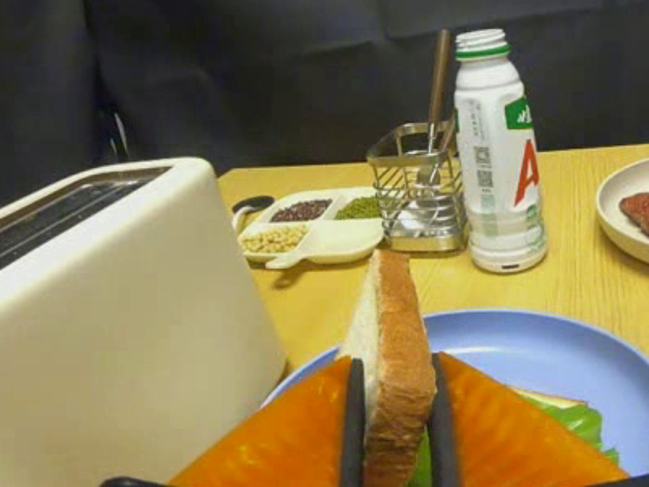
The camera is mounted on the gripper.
Is it more than 44 cm from the camera to the green cap at pixel x=481, y=47? (Y/N)
Answer:
N
Between the white toaster at pixel x=70, y=324 and the spot at pixel x=144, y=338, what's the distance, in centimetres? Tell me briefly.
Answer:
My estimate is 4.3 cm.
Tell me how far into the scene the spot at pixel x=177, y=238 sits, measured from the camera. Answer in centimetres. Tell me briefly.
Answer:
It's about 25.1 cm away.
please estimate depth for the spot at pixel x=533, y=366
Answer in centimetres. Tell me briefly.
Answer:
Its depth is about 28.7 cm.
the depth at the white toaster at pixel x=70, y=324, in centimetres? Tell me briefly.
Answer:
About 18.9 cm from the camera.
Estimate the distance that separates the spot at pixel x=510, y=381 and the green cap at pixel x=481, y=47. Answer in centimetres. Tell me briefly.
Answer:
They're about 25.9 cm apart.
